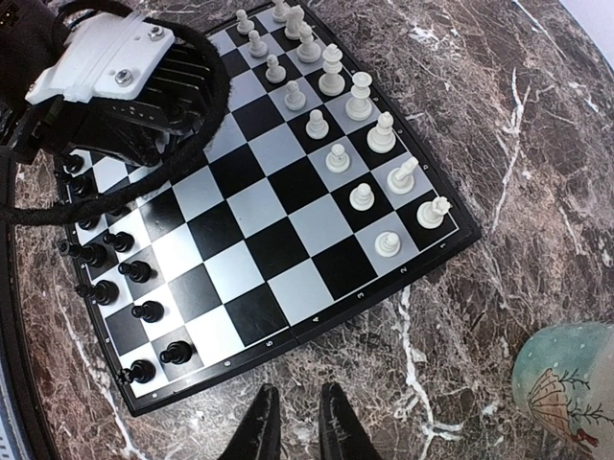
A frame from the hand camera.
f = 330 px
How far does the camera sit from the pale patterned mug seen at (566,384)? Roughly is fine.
0.12 m
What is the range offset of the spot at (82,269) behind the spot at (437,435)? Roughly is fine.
0.04 m
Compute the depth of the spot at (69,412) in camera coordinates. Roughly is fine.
0.22 m
